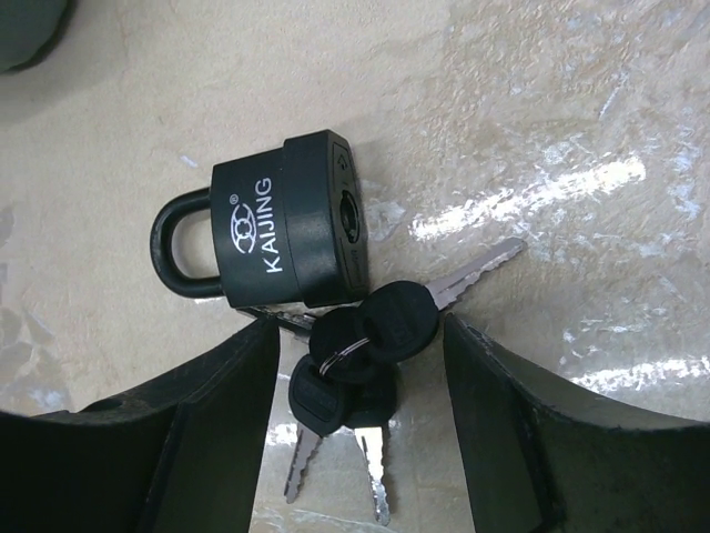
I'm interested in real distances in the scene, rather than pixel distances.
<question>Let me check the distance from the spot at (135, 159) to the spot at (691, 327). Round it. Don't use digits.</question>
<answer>Twenty-two centimetres.</answer>
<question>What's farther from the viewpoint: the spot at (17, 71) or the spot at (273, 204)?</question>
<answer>The spot at (17, 71).</answer>
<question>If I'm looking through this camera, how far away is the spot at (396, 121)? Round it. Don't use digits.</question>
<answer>Sixteen centimetres.</answer>
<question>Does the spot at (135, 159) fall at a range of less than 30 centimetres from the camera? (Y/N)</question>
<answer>Y.</answer>
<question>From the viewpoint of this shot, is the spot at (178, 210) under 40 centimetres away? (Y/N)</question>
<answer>Y.</answer>
